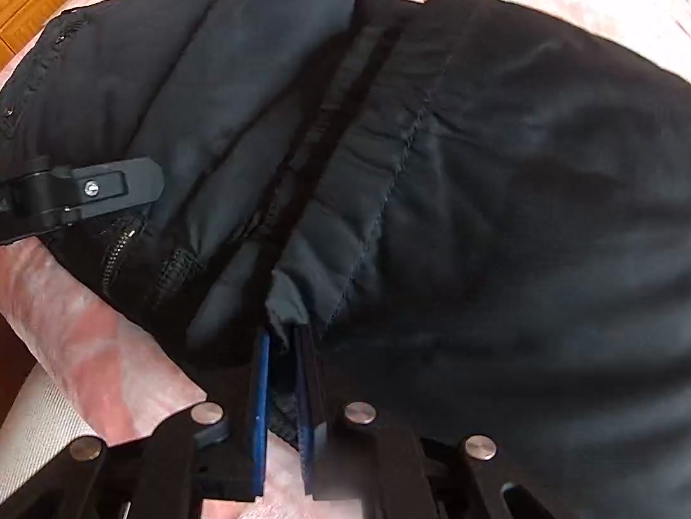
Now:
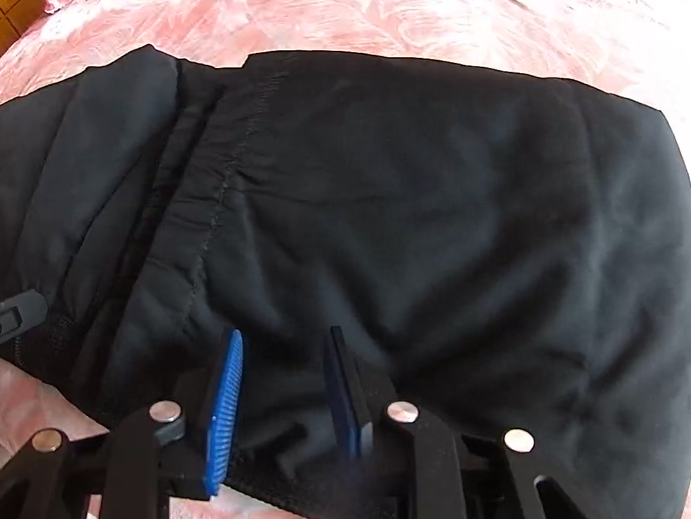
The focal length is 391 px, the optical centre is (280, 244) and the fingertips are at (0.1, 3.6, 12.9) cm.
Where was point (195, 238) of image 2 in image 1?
[373, 183]
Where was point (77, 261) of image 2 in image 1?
[212, 180]
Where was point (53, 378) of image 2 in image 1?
[148, 325]
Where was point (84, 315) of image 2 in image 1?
[211, 254]
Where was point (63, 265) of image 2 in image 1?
[192, 179]
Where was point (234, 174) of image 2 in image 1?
[428, 114]
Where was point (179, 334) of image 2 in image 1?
[338, 299]
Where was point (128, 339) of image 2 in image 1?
[277, 292]
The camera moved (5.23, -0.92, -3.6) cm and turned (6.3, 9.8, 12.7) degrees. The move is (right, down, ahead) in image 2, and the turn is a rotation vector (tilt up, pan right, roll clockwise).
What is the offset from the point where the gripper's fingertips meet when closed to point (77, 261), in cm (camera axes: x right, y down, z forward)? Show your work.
Same point in image 1: (212, 180)
Lens distortion: too large to triangulate
Depth ≈ 19.7 cm
Right of the camera ≈ -11.3 cm
Down from the camera ≈ 0.9 cm
Offset = (right, down, depth) - fingertips = (-11.3, 0.9, 19.7) - (0.1, 3.6, 12.9) = (-11.4, -2.7, 6.8) cm
Between the fingers? no
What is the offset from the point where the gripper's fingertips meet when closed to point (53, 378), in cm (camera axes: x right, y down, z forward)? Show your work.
Same point in image 1: (148, 325)
Lens distortion: too large to triangulate
Depth ≈ 17.6 cm
Right of the camera ≈ -12.3 cm
Down from the camera ≈ 7.2 cm
Offset = (right, down, depth) - fingertips = (-12.3, 7.2, 17.6) - (0.1, 3.6, 12.9) = (-12.4, 3.6, 4.7) cm
Between the fingers? no
